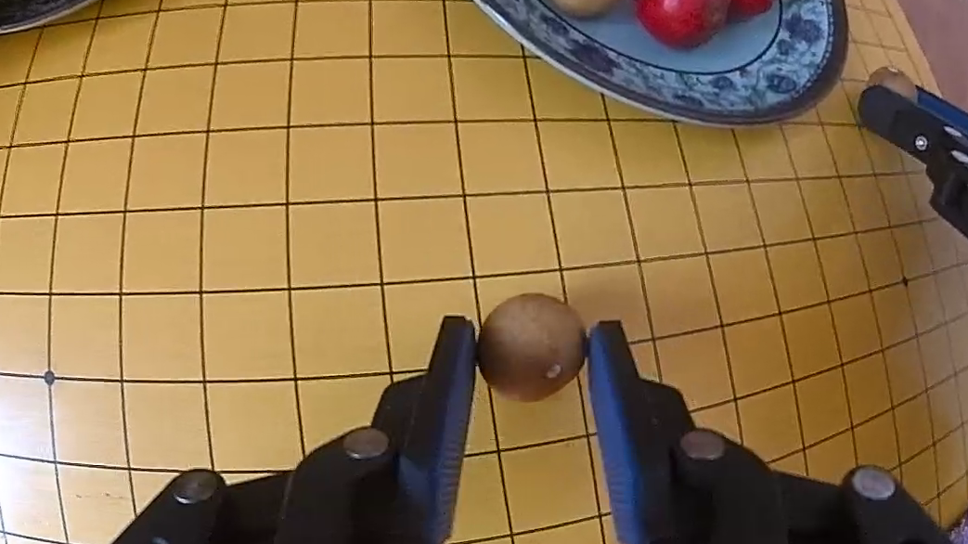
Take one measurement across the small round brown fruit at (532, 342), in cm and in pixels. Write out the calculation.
Real size ≈ 2.3 cm
Edge pixels: (532, 293), (532, 402)
Size in pixels = 402 − 293 = 109 px
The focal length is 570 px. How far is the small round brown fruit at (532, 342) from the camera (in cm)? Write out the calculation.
Distance = focal length × real size ÷ size in pixels = 570 × 2.3 ÷ 109 = 12.0 cm
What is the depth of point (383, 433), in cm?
7.9
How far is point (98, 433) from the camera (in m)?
0.10
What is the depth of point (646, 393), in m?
0.09
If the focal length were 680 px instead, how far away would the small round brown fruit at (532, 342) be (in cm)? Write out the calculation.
Distance = focal length × real size ÷ size in pixels = 680 × 2.3 ÷ 109 = 14.3 cm
